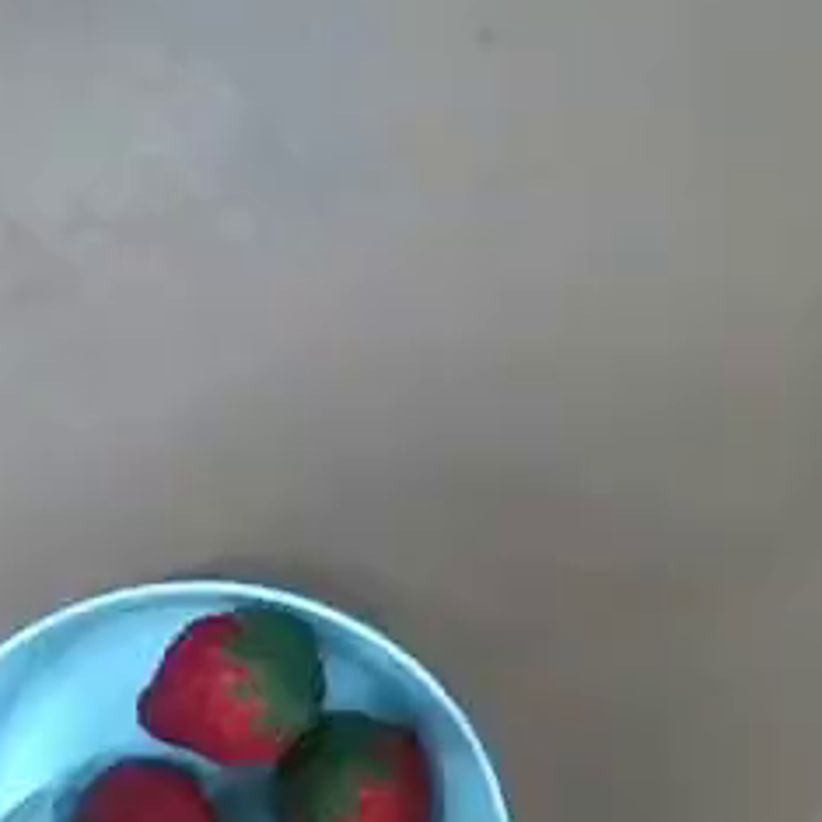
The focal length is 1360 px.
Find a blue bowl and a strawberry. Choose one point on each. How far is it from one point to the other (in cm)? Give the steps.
Blue bowl: pixel (40, 711), depth ≈ 28.2 cm
Strawberry: pixel (232, 694), depth ≈ 25.9 cm
Difference across the image ≈ 4.1 cm
Depth difference = 28.2 - 25.9 = 2.3 cm
Distance = √(difference across the image² + depth difference²) = √(4.1² + 2.3²) = 4.7 cm
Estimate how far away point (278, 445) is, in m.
0.289
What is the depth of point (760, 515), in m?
0.297
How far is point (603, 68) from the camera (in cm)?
28.1
